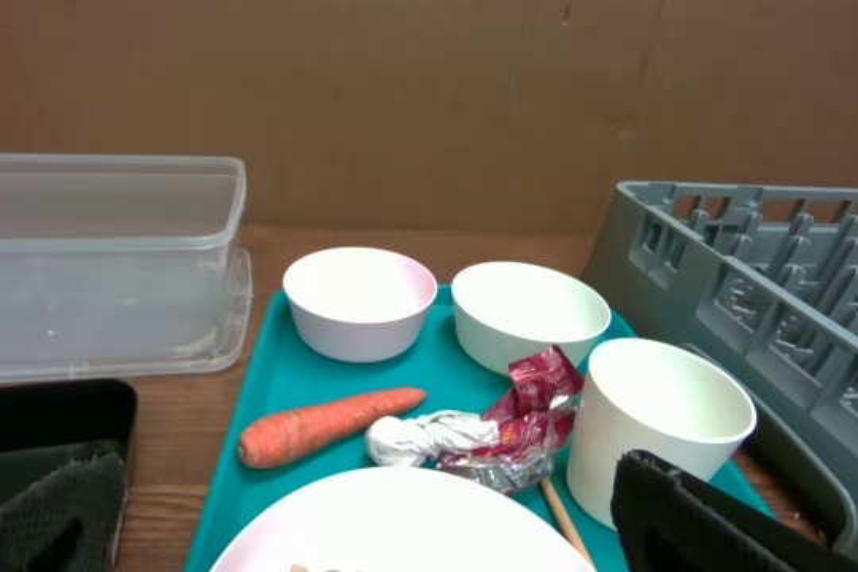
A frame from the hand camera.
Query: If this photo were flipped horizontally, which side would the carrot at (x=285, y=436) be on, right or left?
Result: right
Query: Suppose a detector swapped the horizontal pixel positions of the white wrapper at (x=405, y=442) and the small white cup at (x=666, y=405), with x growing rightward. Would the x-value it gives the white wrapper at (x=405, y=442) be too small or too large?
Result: too large
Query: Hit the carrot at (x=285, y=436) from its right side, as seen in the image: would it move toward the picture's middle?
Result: no
